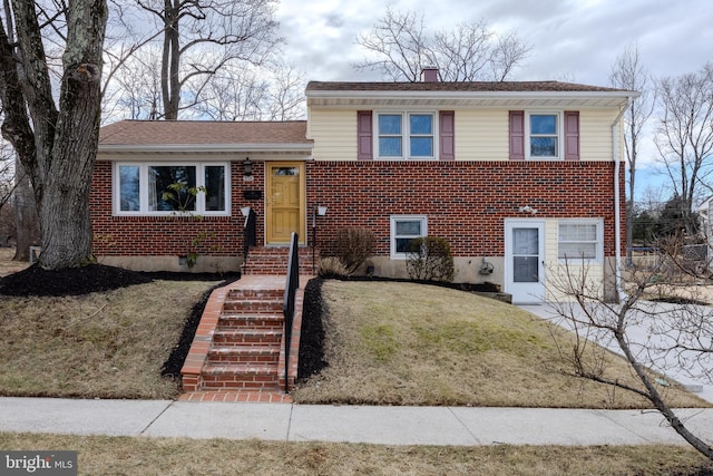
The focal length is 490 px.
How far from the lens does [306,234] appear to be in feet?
38.6

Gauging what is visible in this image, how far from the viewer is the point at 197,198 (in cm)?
1163

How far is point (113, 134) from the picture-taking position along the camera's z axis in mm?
12250

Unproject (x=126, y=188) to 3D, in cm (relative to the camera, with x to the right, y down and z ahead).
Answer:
(-546, -116, 1162)

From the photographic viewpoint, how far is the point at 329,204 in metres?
11.8

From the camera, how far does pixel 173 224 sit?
37.9 ft

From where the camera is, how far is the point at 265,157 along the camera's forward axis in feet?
38.0

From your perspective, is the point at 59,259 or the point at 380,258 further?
the point at 380,258

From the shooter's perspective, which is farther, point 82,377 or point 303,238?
point 303,238

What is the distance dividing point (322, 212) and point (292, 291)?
15.2ft

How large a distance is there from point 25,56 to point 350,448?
836cm

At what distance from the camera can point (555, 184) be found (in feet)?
39.4

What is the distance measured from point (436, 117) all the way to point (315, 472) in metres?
9.88

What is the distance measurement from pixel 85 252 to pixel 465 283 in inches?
315

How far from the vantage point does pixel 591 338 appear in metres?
8.43

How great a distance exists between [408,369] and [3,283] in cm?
634

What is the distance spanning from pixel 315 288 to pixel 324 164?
14.7 feet

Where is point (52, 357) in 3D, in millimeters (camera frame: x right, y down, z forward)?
(-3750, 1473, 6051)

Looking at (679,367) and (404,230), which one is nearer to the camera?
(679,367)

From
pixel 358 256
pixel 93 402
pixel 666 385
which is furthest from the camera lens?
pixel 358 256

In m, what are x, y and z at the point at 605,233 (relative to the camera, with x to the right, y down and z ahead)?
(6.13, -0.11, 12.06)

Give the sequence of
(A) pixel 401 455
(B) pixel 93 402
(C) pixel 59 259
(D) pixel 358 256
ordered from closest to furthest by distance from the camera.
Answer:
(A) pixel 401 455 < (B) pixel 93 402 < (C) pixel 59 259 < (D) pixel 358 256

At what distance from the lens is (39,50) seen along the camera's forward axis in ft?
27.2
